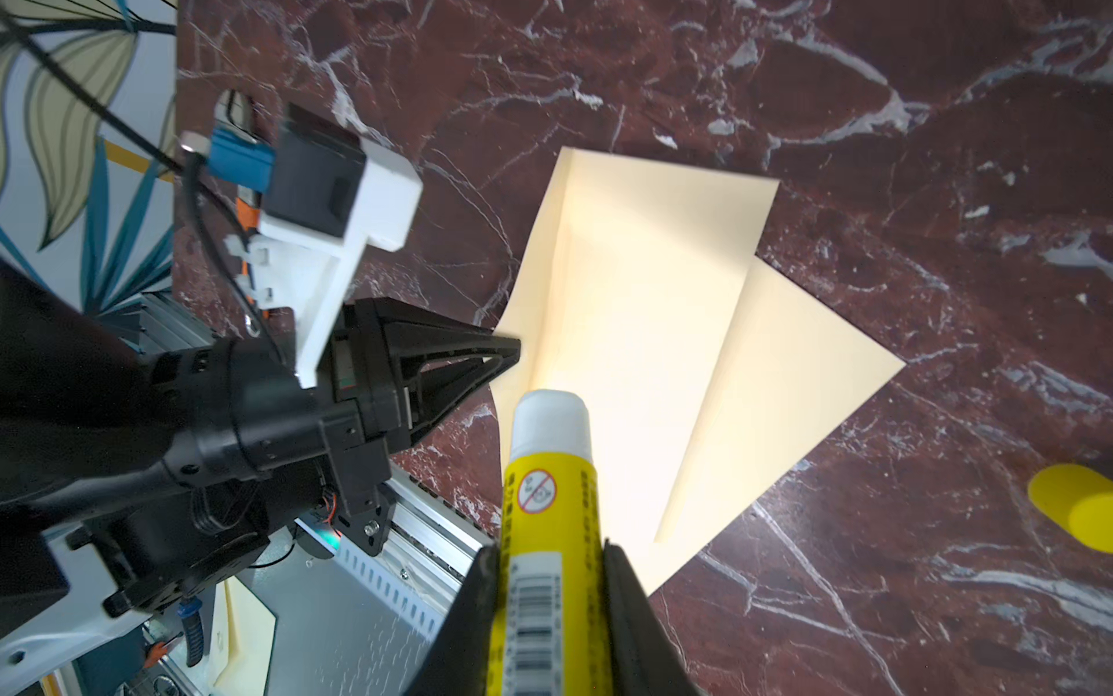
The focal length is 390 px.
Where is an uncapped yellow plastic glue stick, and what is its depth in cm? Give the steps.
Pixel: (550, 477)
Edge pixels: (501, 542), (600, 542)
Apparent size = 600 - 501 = 99 px
Physical size ≈ 2.2 cm
Depth = focal length × physical size / apparent size = 390 × 2.2 / 99 = 8.7 cm
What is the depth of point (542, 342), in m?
0.272
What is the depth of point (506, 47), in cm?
24.5
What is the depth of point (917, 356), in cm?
19.3
